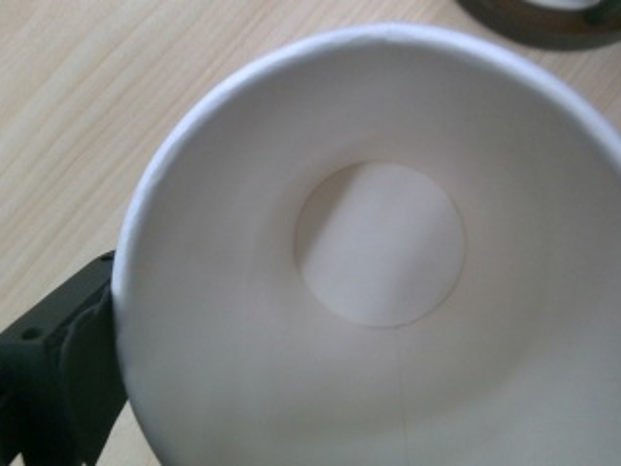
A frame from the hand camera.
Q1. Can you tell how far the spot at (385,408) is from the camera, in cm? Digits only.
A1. 8.8

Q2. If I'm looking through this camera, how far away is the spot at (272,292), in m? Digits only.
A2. 0.103

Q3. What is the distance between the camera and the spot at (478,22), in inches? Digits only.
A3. 6.7

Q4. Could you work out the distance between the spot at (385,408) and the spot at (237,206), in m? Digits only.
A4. 0.052

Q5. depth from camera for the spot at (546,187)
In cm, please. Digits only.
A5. 6.6

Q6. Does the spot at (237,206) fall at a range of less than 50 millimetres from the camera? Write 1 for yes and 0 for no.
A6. 0

